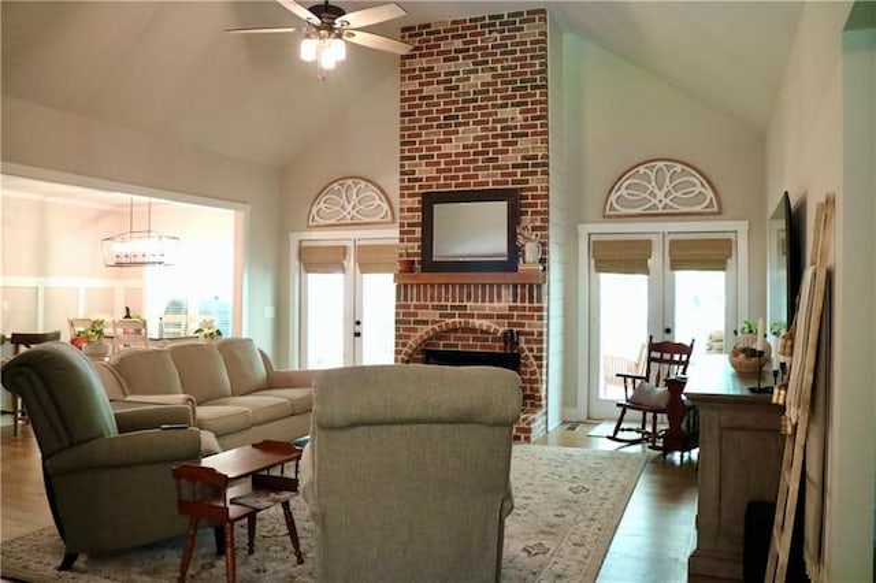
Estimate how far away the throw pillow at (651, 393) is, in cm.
592.6
